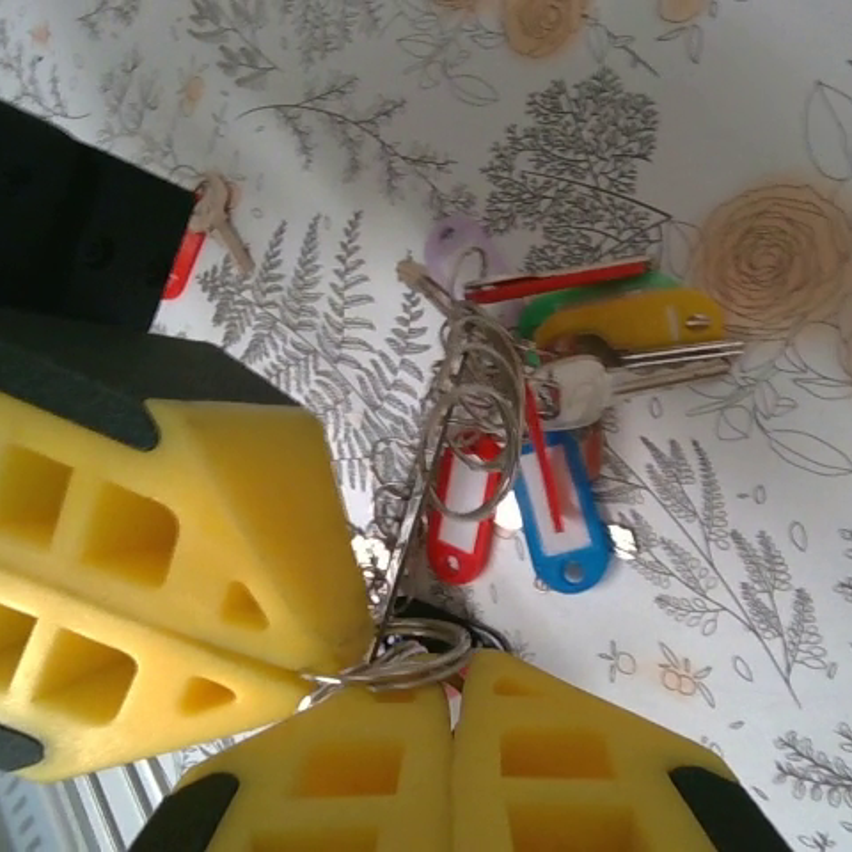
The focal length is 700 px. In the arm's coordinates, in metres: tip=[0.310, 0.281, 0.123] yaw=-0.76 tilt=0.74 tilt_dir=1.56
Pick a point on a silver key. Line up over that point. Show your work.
Silver key: pixel (210, 217)
Where the gripper would land: (662, 582)
Offset right in the image ≈ -0.180 m
Offset up in the image ≈ 0.140 m
Image right, in the arm's axes = (cos(yaw), sin(yaw)) = (cos(-0.76), sin(-0.76)) = (0.725, -0.689)
Image up, in the arm's axes = (-sin(yaw), cos(yaw)) = (0.689, 0.725)
Move = offset right × image right + offset up × image up = -0.180 × (0.725, -0.689) + 0.140 × (0.689, 0.725) = (-0.034, 0.226) m
New position = tip + move = (0.310, 0.281) + (-0.034, 0.226) = (0.276, 0.507) m
Distance to move = √((-0.034)² + 0.226²) = 0.229 m
Lined up before moving (within 0.02 m)? 0.229 ≥ 0.02, so no
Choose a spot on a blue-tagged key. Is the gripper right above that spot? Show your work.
Blue-tagged key: pixel (572, 558)
Where the gripper would land: (662, 582)
Offset right in the image ≈ -0.024 m
Offset up in the image ≈ 0.006 m
Image right, in the arm's axes = (cos(yaw), sin(yaw)) = (cos(-0.76), sin(-0.76)) = (0.725, -0.689)
Image up, in the arm's axes = (-sin(yaw), cos(yaw)) = (0.689, 0.725)
Move = offset right × image right + offset up × image up = -0.024 × (0.725, -0.689) + 0.006 × (0.689, 0.725) = (-0.013, 0.021) m
New position = tip + move = (0.310, 0.281) + (-0.013, 0.021) = (0.297, 0.302) m
Distance to move = √((-0.013)² + 0.021²) = 0.025 m
Lined up (within 0.02 m)? 0.025 ≥ 0.02, so no
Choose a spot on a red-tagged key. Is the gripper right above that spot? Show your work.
Red-tagged key: pixel (458, 545)
Where the gripper would land: (662, 582)
Offset right in the image ≈ -0.063 m
Offset up in the image ≈ 0.008 m
Image right, in the arm's axes = (cos(yaw), sin(yaw)) = (cos(-0.76), sin(-0.76)) = (0.725, -0.689)
Image up, in the arm's axes = (-sin(yaw), cos(yaw)) = (0.689, 0.725)
Move = offset right × image right + offset up × image up = -0.063 × (0.725, -0.689) + 0.008 × (0.689, 0.725) = (-0.040, 0.049) m
New position = tip + move = (0.310, 0.281) + (-0.040, 0.049) = (0.270, 0.330) m
Distance to move = √((-0.040)² + 0.049²) = 0.063 m
Lined up (within 0.02 m)? 0.063 ≥ 0.02, so no
